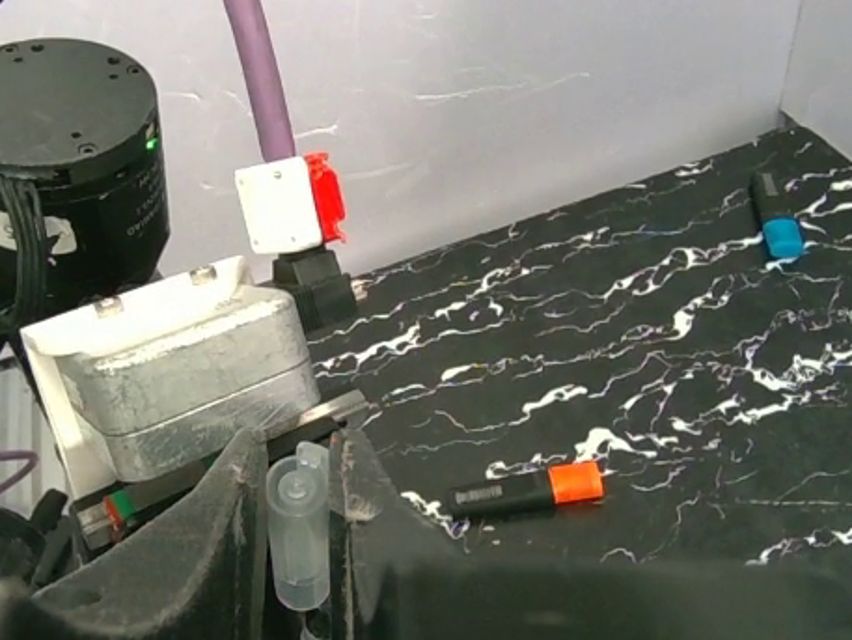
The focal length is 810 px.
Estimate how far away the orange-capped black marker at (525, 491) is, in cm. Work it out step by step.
Physical span ≈ 11.0 cm
Edge pixels: (445, 504), (602, 479)
Apparent span = √((602 − 445)² + (504 − 479)²) = 159 px
Distance from the camera = focal length × physical span ÷ apparent span = 810 × 11.0 ÷ 159 = 56.0 cm
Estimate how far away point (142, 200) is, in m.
0.21
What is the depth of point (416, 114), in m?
0.70
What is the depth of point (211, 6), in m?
0.59
